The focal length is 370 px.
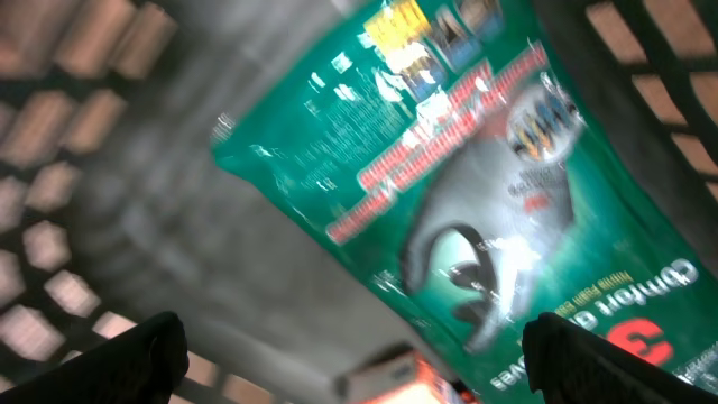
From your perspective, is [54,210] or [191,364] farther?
[191,364]

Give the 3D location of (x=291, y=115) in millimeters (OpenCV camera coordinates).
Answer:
(-29, -37, 155)

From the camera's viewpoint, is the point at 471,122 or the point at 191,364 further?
the point at 191,364

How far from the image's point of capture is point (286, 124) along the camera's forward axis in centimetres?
15.6

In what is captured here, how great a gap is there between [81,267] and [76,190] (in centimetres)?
3.7

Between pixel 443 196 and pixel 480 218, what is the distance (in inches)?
0.87

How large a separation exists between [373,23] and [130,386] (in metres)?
0.140

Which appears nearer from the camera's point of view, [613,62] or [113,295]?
[613,62]

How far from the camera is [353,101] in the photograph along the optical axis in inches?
6.02

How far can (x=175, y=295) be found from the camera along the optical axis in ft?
0.615

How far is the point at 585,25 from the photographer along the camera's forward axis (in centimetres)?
14.8

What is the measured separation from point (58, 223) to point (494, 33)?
0.199 m

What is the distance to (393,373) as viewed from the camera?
0.212 meters

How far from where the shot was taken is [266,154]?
6.30 inches

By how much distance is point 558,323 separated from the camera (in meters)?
0.085

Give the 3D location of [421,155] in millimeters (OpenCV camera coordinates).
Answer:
(27, -21, 163)

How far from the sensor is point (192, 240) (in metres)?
0.179

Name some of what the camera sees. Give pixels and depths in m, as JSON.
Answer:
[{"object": "green snack packet", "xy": [449, 190], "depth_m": 0.170}]
